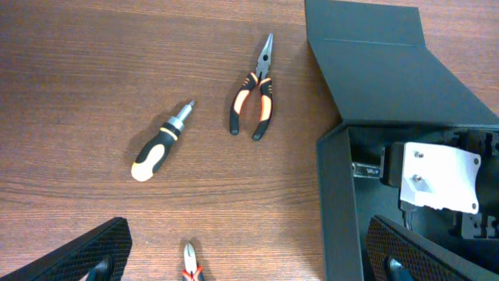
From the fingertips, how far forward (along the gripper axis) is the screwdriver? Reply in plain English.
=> The screwdriver lies ahead of the gripper tips, along the gripper axis, by 7.1in.
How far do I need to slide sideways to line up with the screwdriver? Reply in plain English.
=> The lateral offset of the screwdriver from the gripper fingertips is 4.4in left.
